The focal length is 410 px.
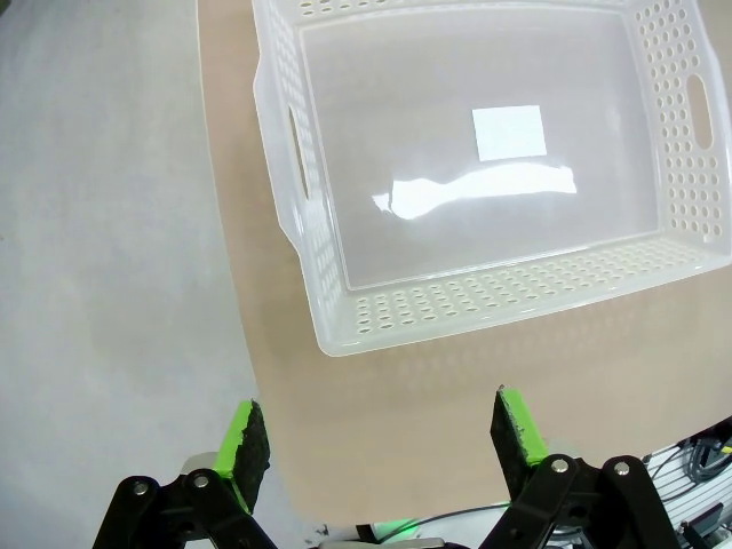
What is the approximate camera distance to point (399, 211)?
0.876 feet

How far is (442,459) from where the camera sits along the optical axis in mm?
310

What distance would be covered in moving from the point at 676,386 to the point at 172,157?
1195 mm

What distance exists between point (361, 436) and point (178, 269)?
972 mm

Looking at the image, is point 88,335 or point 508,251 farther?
point 88,335

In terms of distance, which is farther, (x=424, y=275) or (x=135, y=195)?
(x=135, y=195)

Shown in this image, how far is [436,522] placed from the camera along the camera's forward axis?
1.524ft

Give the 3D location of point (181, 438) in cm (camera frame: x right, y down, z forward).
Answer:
(-60.6, 52.3, 120.6)

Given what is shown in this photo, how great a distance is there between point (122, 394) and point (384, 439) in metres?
1.214

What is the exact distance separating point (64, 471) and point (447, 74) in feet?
6.171

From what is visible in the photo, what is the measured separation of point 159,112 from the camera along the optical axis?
1.007 metres

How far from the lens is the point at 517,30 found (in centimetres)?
23.9

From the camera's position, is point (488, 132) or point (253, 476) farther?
point (488, 132)

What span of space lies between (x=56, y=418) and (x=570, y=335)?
5.470ft

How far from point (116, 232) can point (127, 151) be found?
241 millimetres

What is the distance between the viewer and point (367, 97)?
0.821 ft

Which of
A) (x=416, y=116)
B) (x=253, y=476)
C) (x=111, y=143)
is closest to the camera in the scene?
(x=253, y=476)

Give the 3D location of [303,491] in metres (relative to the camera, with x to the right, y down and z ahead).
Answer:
(-0.051, 0.177, 0.314)

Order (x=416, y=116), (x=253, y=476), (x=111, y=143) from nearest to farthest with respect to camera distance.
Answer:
(x=253, y=476) → (x=416, y=116) → (x=111, y=143)

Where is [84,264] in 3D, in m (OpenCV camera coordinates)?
(-0.872, -0.047, 1.080)

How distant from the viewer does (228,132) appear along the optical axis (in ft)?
0.834

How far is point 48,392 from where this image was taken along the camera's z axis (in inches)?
45.93

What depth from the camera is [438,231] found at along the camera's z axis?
0.889 feet
